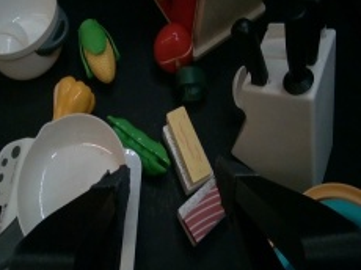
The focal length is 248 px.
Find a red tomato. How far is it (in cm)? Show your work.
Pixel: (171, 46)
Edges: (154, 46), (190, 46)
Size in pixels = 190 - 154 = 36 px
True size: about 4.9 cm
Distance from the camera = focal length * true size / size in pixels = 248 * 4.9 / 36 = 33.8 cm
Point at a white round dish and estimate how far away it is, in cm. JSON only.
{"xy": [15, 15], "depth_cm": 36.1}
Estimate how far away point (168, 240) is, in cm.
28.4
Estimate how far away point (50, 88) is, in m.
0.35
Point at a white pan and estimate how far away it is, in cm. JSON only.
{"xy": [66, 172], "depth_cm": 26.7}
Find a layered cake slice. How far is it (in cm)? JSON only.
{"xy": [195, 164], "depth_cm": 29.0}
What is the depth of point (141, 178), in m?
0.31
